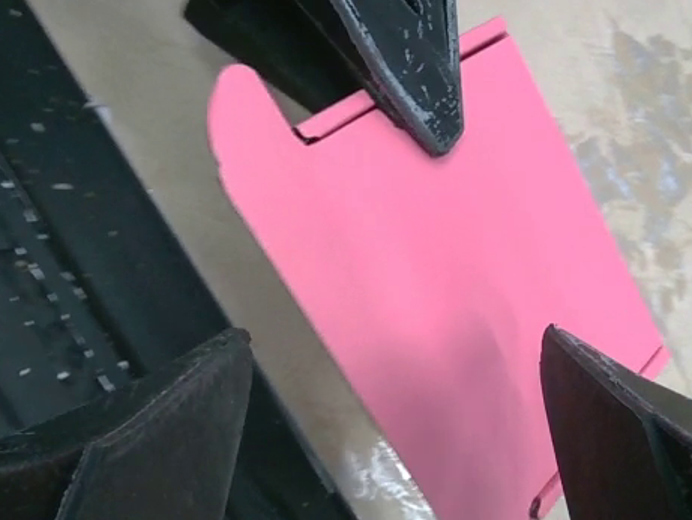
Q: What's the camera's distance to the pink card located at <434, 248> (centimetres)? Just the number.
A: 16.1
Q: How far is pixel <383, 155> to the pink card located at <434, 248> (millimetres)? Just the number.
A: 29
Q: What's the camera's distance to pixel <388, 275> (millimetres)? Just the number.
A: 154
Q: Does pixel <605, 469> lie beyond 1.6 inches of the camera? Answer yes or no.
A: Yes.
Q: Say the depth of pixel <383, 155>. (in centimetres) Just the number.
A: 15.6
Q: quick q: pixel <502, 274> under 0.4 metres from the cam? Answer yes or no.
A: Yes.
